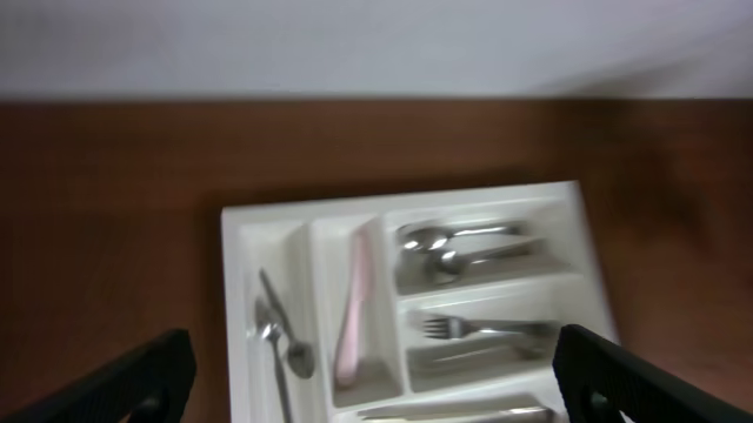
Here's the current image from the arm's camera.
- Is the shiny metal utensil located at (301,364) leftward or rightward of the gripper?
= left
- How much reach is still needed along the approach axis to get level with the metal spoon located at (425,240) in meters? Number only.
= 0.365
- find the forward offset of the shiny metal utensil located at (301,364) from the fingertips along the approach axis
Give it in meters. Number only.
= 0.246
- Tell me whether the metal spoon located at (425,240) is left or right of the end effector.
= right
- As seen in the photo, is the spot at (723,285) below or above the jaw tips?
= above
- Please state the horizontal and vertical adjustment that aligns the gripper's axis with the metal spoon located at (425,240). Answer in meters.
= right: 0.063; down: 0.183
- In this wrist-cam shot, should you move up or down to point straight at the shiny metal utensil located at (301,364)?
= down
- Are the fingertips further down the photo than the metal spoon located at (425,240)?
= yes
